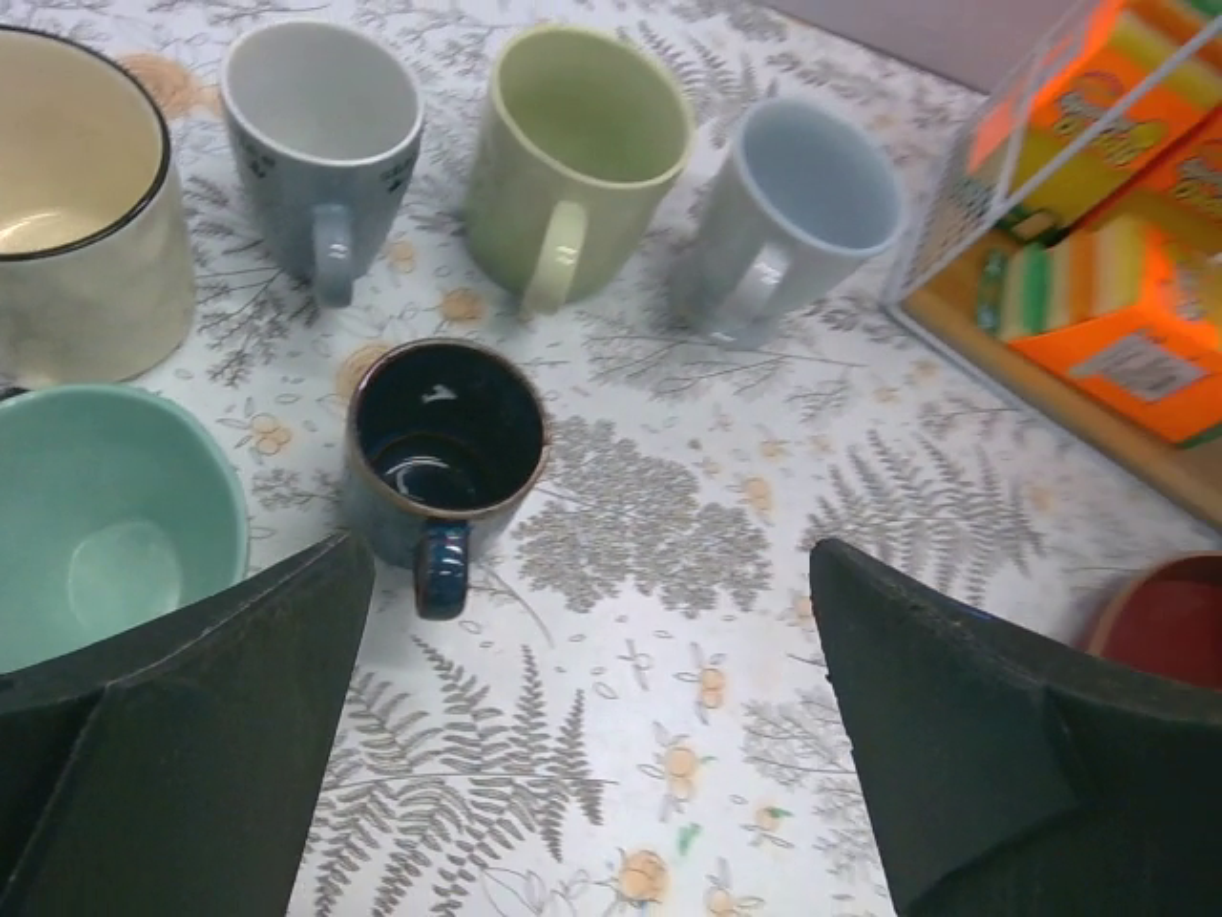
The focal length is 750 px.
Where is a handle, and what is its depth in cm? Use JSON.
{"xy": [545, 295], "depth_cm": 28.7}
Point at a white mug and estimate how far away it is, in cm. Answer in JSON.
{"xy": [804, 199], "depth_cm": 36.0}
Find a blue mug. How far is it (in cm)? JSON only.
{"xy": [447, 447], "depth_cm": 29.6}
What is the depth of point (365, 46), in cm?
27.7
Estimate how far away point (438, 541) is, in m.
0.23
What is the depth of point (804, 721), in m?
0.32
